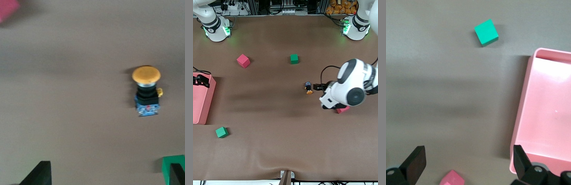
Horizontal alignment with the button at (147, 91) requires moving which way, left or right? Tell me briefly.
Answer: To grasp the button at (147, 91), the jaws have to slide right.
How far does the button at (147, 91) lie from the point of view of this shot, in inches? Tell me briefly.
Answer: The z-distance from the camera to the button at (147, 91) is 11.7in.
